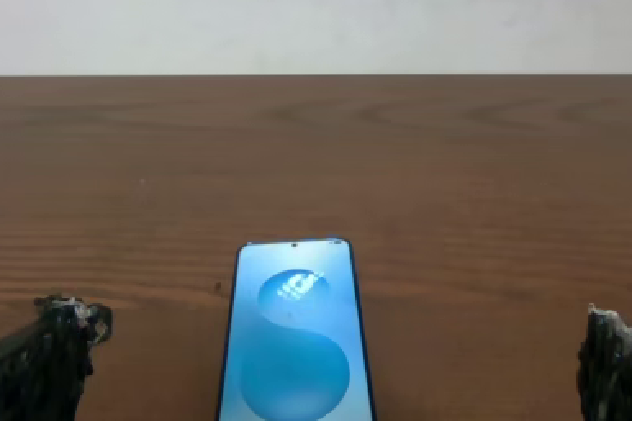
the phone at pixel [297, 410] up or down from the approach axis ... down
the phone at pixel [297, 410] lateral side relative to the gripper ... left
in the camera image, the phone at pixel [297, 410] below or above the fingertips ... below
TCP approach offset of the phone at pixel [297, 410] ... 10 cm
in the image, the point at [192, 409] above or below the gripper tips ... below
